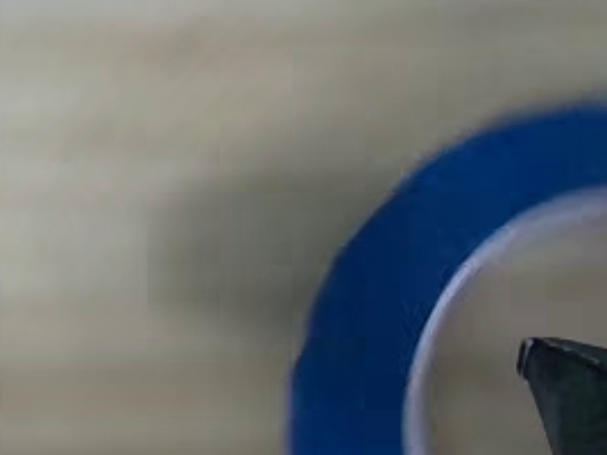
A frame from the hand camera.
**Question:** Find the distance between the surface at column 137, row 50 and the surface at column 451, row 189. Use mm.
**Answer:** 67 millimeters

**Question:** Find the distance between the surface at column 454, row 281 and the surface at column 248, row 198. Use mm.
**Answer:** 41 millimeters

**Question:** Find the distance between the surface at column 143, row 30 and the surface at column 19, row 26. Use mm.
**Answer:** 25 millimeters

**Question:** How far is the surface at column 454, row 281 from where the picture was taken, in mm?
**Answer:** 164 millimeters

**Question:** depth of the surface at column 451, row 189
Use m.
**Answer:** 0.171 meters

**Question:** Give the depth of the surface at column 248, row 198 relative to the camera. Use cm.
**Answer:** 17.5 centimeters

